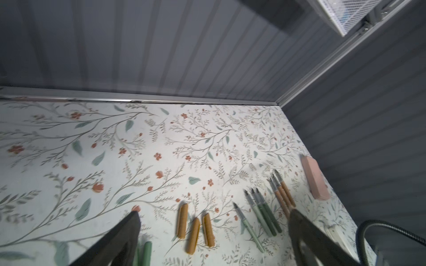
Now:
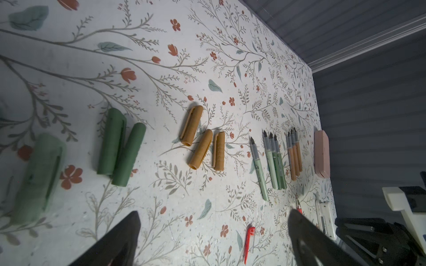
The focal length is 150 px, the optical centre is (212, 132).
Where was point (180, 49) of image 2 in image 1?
[163, 170]
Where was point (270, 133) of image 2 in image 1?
[251, 189]
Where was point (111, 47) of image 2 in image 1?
[123, 198]
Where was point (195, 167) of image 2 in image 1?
[191, 253]
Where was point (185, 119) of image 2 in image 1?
[177, 218]
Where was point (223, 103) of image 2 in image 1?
[204, 188]
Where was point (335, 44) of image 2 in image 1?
[287, 84]
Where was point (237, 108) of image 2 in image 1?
[216, 185]
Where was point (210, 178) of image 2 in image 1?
[206, 255]
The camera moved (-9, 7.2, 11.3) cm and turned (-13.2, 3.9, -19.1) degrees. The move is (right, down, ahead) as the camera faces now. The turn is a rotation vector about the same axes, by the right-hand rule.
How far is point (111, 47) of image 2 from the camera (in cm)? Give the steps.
Same point in image 1: (123, 198)
Lens distortion: small, but non-square pixels can throw off triangulation
Depth ~ 15.6 cm
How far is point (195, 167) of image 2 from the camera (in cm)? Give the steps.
Same point in image 1: (191, 253)
Lens distortion: small, but non-square pixels can throw off triangulation
Depth ~ 19.6 cm
